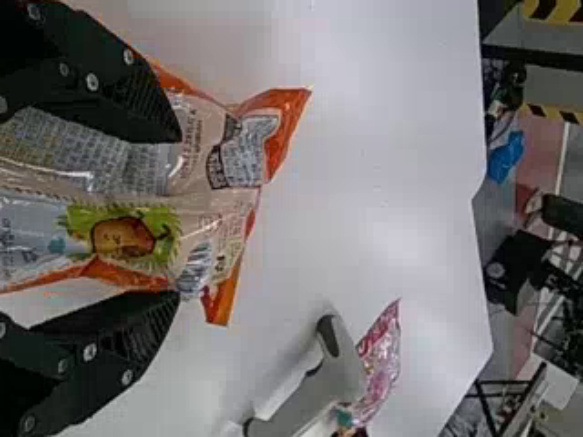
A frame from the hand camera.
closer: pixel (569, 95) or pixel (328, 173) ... pixel (328, 173)
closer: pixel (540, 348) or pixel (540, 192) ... pixel (540, 192)
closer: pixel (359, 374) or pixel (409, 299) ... pixel (359, 374)
